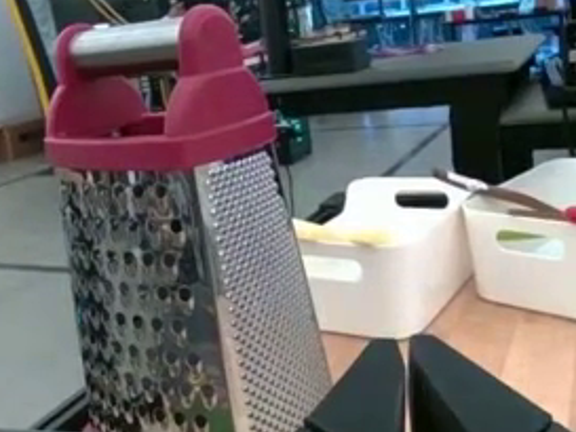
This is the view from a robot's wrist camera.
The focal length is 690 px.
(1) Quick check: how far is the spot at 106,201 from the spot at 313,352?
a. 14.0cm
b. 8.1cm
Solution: a.
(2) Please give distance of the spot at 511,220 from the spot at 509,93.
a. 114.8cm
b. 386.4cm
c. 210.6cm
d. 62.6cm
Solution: d.
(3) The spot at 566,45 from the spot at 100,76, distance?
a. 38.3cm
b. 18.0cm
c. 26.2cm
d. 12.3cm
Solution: a.
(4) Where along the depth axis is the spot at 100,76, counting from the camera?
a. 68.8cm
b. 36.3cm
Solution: b.
